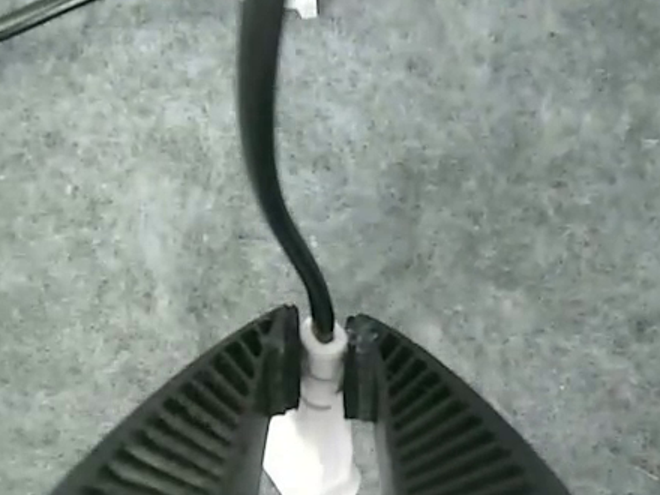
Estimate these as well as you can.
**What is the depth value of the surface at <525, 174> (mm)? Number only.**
154

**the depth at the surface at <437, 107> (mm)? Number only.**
155

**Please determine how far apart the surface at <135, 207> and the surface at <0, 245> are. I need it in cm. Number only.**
3.6

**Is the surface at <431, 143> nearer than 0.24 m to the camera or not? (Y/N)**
Y.

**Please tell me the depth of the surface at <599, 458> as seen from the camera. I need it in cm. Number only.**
15.8

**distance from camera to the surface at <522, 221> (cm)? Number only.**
15.5

